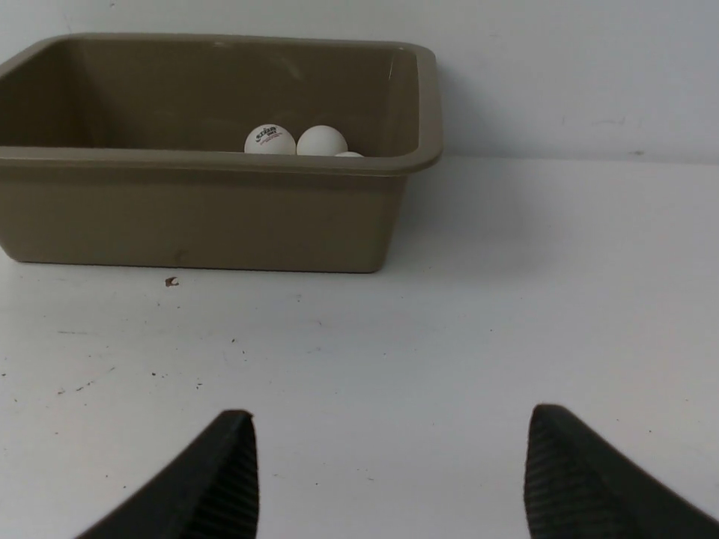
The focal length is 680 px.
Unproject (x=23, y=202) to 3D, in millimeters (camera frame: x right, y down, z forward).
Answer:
(-191, -38, 393)

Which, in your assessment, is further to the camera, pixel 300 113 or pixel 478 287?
pixel 300 113

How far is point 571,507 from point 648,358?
0.987 ft

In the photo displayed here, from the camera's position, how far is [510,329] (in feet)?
1.274

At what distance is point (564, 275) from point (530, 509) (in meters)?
0.339

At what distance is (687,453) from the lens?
31.1 cm

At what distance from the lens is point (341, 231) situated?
39.7cm

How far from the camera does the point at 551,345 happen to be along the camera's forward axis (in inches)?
14.78

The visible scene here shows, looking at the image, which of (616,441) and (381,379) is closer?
(616,441)

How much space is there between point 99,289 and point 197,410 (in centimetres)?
13.0

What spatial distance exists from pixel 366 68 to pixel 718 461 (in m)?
0.364

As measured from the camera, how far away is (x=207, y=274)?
43.3 centimetres

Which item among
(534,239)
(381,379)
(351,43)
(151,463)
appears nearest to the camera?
(151,463)

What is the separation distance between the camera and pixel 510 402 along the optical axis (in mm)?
339

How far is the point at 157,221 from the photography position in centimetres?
40.0

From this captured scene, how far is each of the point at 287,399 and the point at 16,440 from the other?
126 millimetres

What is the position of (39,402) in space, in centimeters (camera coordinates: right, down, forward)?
(-15.8, 6.6, 33.8)

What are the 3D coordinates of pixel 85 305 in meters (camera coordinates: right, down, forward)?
(-0.162, 0.021, 0.405)

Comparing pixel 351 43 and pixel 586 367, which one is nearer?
pixel 586 367

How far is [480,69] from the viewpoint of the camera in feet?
1.795

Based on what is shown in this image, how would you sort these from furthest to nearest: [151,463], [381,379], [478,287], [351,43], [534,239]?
[351,43] → [534,239] → [478,287] → [381,379] → [151,463]

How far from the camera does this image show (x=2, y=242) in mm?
423

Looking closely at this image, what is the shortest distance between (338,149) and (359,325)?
0.564 feet
